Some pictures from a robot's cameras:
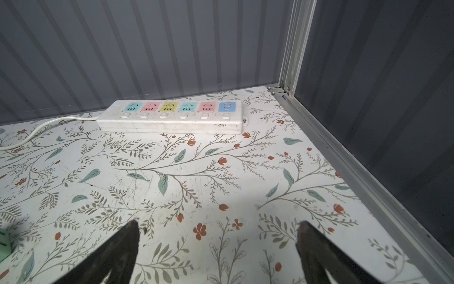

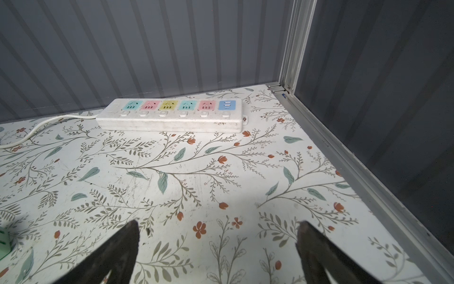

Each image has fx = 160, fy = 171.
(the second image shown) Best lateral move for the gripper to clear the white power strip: right.
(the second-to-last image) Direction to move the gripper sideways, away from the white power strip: right.
